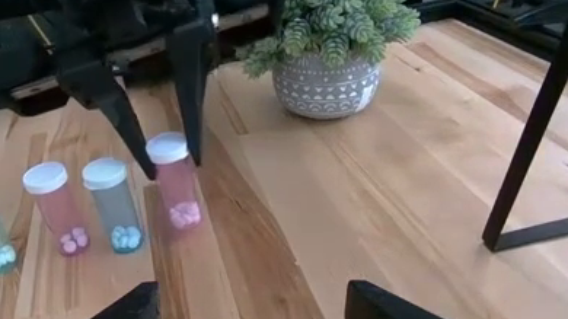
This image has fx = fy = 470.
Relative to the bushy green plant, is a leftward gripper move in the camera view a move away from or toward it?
away from
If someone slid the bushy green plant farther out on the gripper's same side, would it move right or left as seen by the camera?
right
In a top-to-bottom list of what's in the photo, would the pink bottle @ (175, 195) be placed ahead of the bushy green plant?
no
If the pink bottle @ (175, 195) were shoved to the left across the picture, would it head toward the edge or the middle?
the edge
